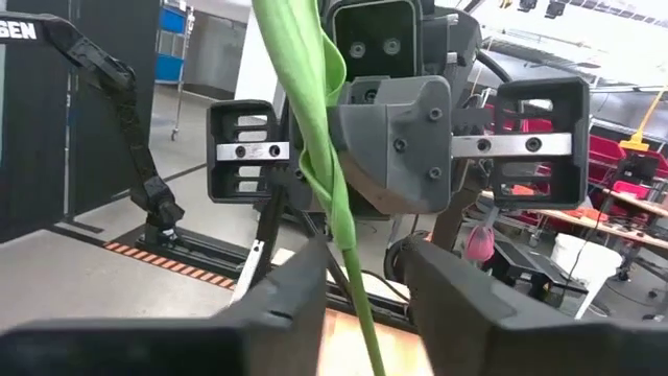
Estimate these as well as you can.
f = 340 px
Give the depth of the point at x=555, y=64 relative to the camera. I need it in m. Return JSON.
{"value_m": 4.323}
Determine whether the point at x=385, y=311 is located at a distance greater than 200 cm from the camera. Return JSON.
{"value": false}
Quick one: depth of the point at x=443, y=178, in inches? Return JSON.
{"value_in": 5.4}
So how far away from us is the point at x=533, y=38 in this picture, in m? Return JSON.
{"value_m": 4.171}
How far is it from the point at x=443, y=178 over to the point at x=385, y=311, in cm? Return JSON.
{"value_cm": 65.0}
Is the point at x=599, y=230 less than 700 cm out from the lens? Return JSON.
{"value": true}
